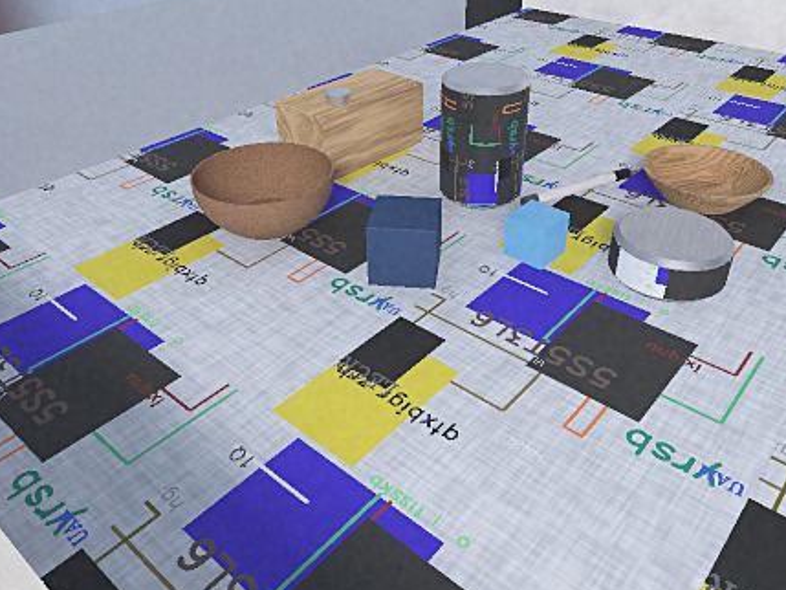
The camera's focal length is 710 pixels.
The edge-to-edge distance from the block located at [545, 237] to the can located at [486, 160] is 48mm.
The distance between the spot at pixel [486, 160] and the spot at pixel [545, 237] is 99mm.
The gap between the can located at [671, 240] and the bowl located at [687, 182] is 40mm.
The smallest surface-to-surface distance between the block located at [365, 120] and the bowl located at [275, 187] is 22mm.
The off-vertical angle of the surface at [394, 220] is 88 deg.
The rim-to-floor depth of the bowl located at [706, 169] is 25mm.
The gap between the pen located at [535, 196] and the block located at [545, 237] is 45mm.
